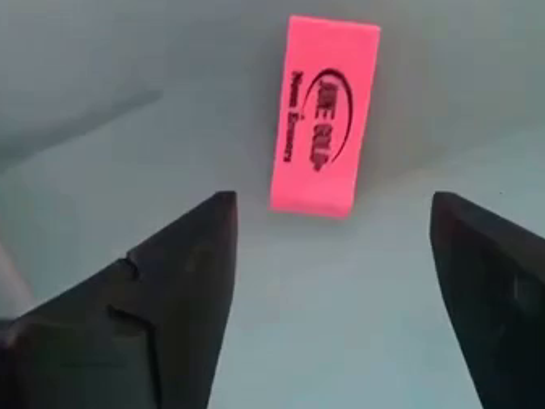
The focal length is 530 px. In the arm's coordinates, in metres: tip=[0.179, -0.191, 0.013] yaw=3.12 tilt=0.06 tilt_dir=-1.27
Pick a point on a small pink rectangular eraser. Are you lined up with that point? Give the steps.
Small pink rectangular eraser: pixel (325, 115)
Where the gripper would land: (340, 187)
Gap right in the image: about -0.003 m
Gap up in the image: about 0.018 m
Image right, in the arm's axes = (cos(yaw), sin(yaw)) = (cos(3.12), sin(3.12)) = (-1.000, 0.022)
Image up, in the arm's axes = (-sin(yaw), cos(yaw)) = (-0.022, -1.000)
Move = gap right * image right + gap up * image up = -0.003 * (-1.000, 0.022) + 0.018 * (-0.022, -1.000) = (0.003, -0.018) m
Goal = tip + move = (0.179, -0.191) + (0.003, -0.018) = (0.182, -0.209) m
Length of the move = sqrt(0.003^2 + (-0.018)^2) = 0.018 m
Lined up (within 0.02 m)? 0.018 < 0.02, so yes
